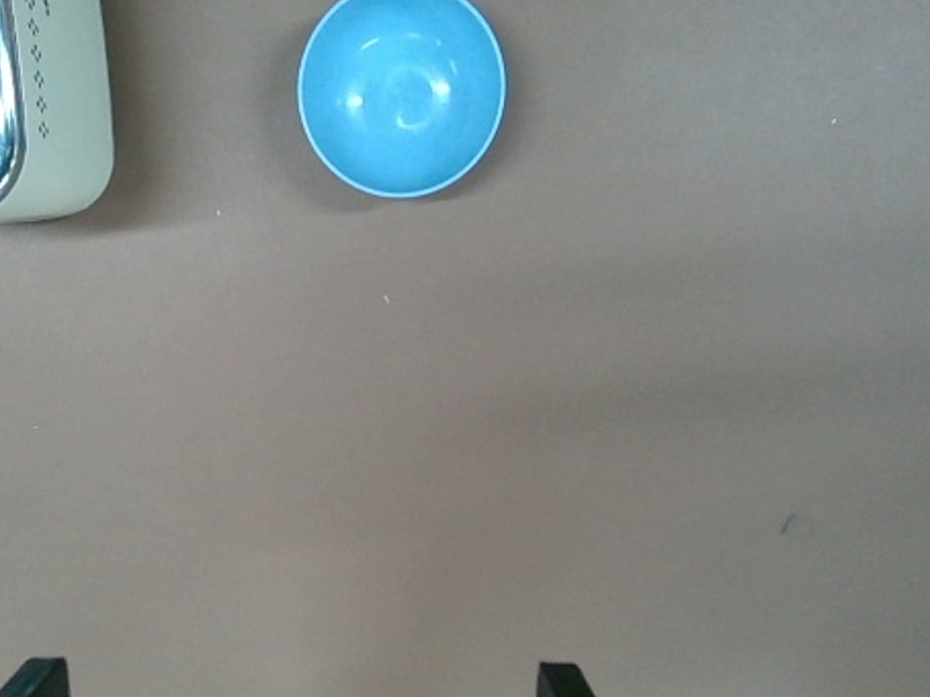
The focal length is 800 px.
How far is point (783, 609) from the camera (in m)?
0.653
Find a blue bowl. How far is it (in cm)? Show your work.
Position in the image: (402, 68)
Edge pixels: (300, 88), (504, 88)
Span in the image = 504 - 300 = 204 px
Real span ≈ 13.9 cm
Distance from the camera = focal length × real span / span in the image = 800 × 13.9 / 204 = 54.5 cm
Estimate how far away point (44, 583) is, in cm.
66.6
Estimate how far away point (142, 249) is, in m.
0.595
